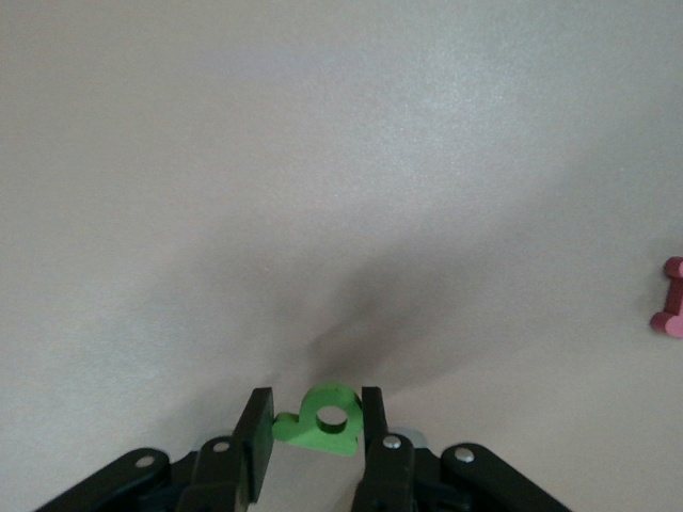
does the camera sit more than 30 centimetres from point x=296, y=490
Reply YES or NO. NO
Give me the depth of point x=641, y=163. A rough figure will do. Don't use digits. Sixteen centimetres
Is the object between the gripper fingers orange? No, it's green.
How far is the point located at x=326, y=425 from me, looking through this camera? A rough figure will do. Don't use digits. Sixteen centimetres
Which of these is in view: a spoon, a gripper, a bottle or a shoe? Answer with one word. Gripper
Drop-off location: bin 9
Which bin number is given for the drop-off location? Bin 9
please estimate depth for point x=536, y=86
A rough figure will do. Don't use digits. Sixteen centimetres
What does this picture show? A black two-fingered gripper holds a small piece with a round hole above a plain pale surface, with part of another object at the right edge.
